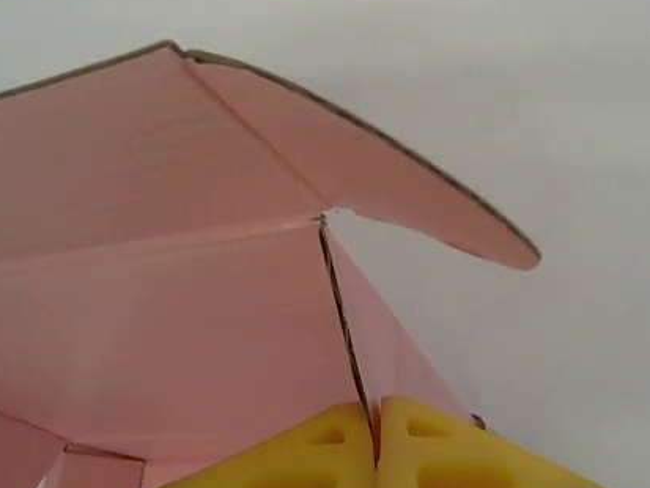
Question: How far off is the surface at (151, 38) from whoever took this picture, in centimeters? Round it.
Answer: 41 cm

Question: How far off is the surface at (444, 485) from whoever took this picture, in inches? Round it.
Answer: 3 in

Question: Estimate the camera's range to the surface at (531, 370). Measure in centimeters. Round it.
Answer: 23 cm

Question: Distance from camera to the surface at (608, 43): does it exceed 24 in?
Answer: no

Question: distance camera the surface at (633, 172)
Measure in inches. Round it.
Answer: 10 in

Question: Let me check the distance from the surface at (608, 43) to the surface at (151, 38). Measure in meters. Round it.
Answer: 0.28 m

